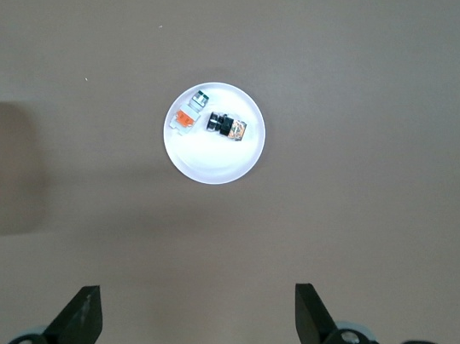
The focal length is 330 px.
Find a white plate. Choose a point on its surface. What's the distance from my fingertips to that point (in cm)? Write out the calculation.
Where the fingertips would meet: at (197, 290), depth: about 16.4 cm
White plate: at (209, 157), depth: about 62.1 cm
Forward = object depth - fingertip depth = 62.1 - 16.4 = 45.7 cm
Right of the fingertips: about -0.8 cm
Down from the fingertips: about -8.5 cm
Total distance = sqrt(forward^2 + right^2 + down^2) = sqrt(45.7^2 + (-0.8)^2 + (-8.5)^2) = 46.5 cm
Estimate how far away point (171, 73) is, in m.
0.60
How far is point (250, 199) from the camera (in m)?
0.63
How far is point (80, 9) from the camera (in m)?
0.59
